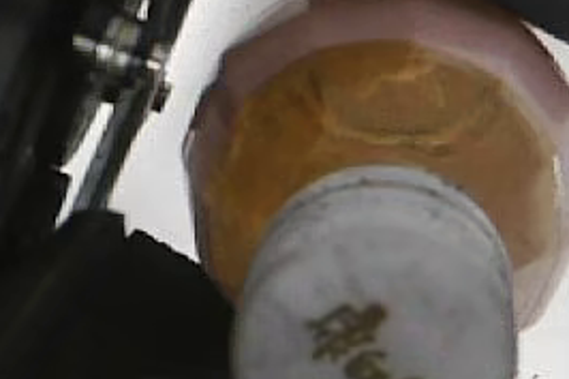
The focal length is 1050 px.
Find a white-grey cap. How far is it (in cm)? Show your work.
Position in the image: (373, 332)
Endpoints: (236, 327), (514, 327)
Size in the image = 514 - 236 = 278 px
True size ≈ 2.7 cm
Depth = focal length · true size / size in the image = 1050 · 2.7 / 278 = 10.2 cm
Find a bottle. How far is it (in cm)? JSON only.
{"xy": [377, 105], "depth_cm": 13.5}
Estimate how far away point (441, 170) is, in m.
0.133
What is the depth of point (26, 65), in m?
0.116
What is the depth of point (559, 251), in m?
0.149
